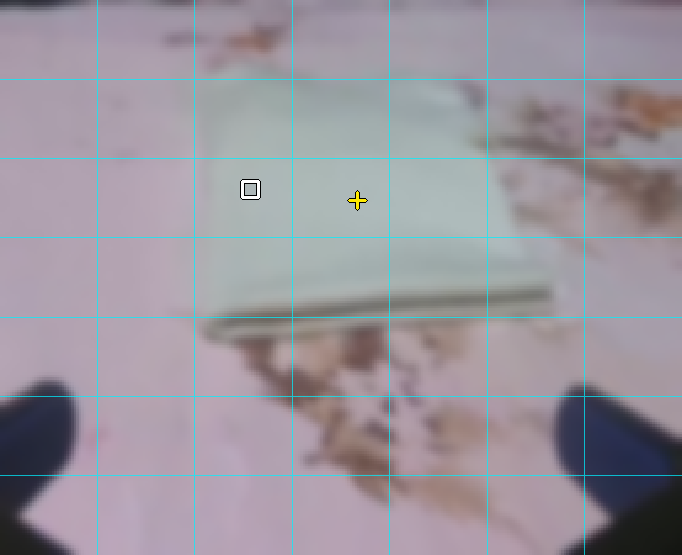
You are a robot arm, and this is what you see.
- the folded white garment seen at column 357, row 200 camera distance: 0.408m
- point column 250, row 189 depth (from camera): 0.417m
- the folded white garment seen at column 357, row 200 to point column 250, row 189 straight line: 0.062m
